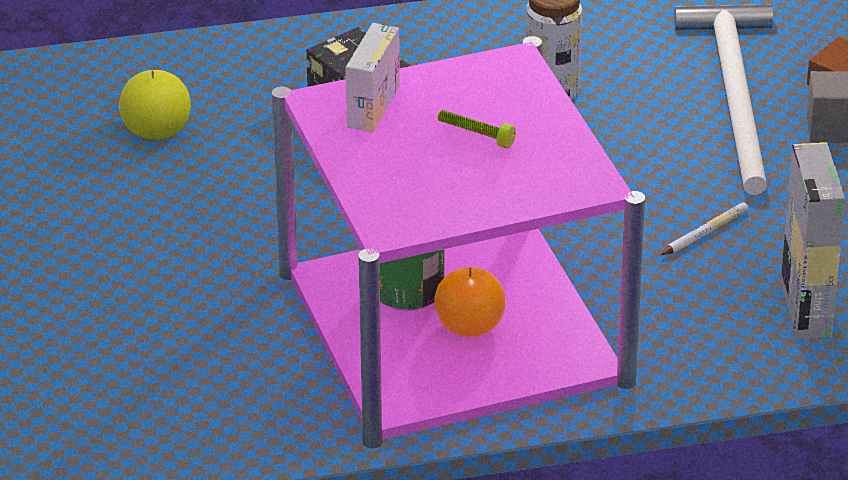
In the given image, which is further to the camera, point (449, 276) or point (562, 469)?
point (562, 469)

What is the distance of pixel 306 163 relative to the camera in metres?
3.384

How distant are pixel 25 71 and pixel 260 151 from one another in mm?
310

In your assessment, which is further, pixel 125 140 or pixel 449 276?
pixel 125 140

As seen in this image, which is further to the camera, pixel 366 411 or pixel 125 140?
pixel 125 140

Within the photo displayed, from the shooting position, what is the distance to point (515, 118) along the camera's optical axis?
305.5 cm

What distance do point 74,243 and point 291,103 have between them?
0.337 metres

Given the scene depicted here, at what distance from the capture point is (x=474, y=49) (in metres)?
3.552

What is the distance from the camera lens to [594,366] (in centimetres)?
309.7

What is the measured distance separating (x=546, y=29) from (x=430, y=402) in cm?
53.1

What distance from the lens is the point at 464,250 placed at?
324.3 cm

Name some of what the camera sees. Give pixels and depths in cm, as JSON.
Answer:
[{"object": "pen", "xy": [705, 229], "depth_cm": 327.5}]

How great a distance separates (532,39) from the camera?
3162 millimetres

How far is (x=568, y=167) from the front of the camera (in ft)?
9.817

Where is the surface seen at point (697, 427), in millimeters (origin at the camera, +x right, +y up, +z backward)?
(266, -182, -3052)

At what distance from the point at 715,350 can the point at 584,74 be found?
492mm

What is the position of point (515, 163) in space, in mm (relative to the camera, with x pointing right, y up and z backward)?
(87, 73, -2998)

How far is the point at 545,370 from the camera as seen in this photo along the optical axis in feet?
10.147
